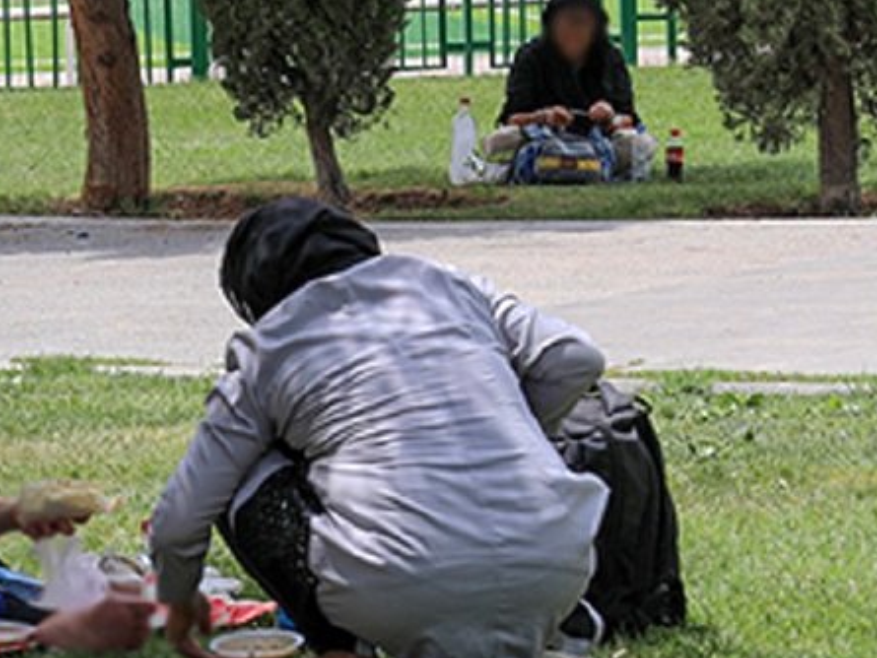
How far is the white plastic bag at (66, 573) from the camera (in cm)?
620.7
